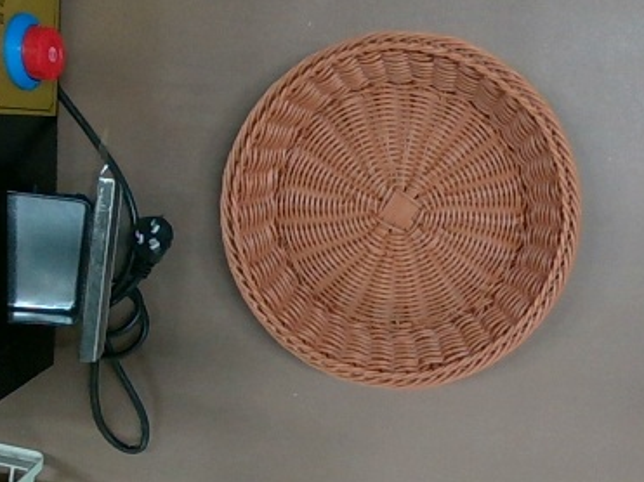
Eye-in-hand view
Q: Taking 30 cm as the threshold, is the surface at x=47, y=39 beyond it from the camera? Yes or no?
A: Yes.
